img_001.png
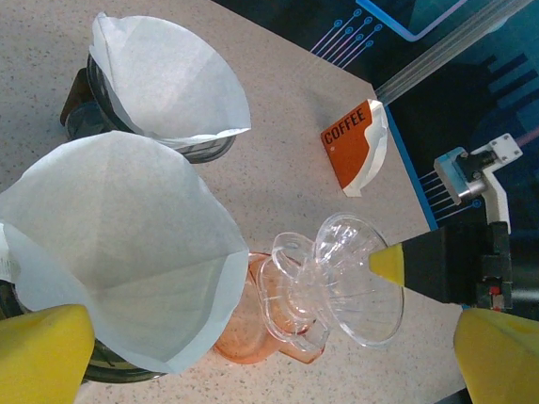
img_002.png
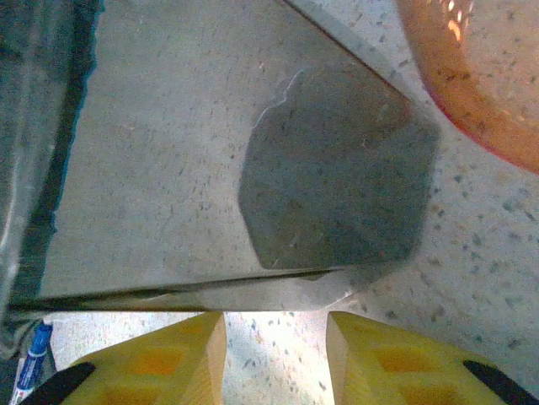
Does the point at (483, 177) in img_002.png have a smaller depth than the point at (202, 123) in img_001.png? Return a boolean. True
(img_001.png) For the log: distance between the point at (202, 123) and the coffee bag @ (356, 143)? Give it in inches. Roughly 15.7 inches
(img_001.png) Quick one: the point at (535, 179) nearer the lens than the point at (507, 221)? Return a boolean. False
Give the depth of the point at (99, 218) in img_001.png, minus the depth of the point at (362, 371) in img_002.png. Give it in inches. 5.0 inches
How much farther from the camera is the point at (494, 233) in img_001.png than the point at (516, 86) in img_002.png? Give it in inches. 6.8 inches
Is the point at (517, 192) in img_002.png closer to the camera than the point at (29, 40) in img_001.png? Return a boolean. True
